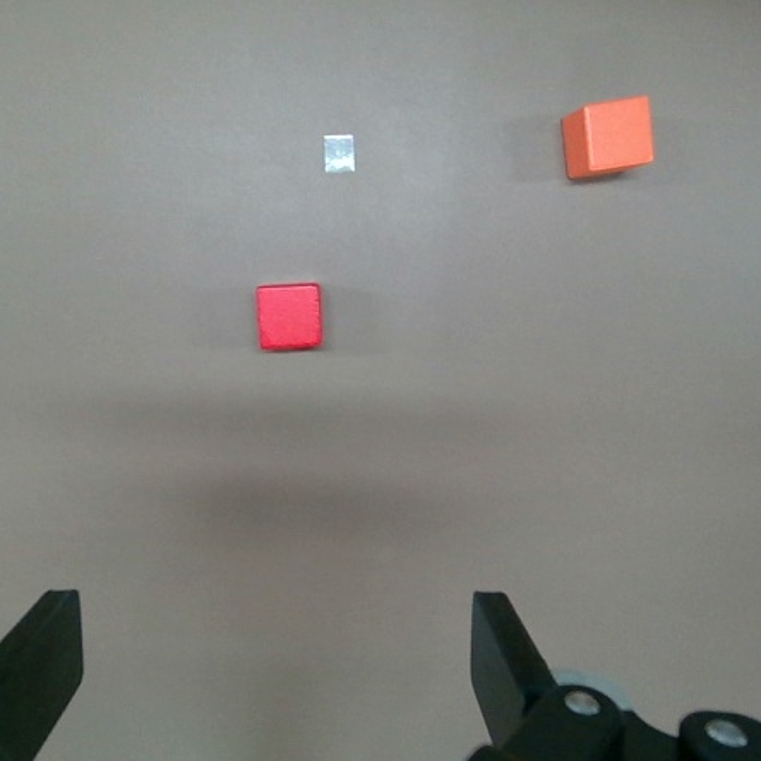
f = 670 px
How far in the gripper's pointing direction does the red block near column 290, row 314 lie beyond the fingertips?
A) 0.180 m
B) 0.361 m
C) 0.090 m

B

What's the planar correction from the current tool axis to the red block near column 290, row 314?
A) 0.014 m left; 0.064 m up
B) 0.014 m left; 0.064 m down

A

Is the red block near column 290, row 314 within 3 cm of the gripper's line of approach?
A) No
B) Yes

A

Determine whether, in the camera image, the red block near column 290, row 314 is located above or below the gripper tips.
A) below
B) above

B

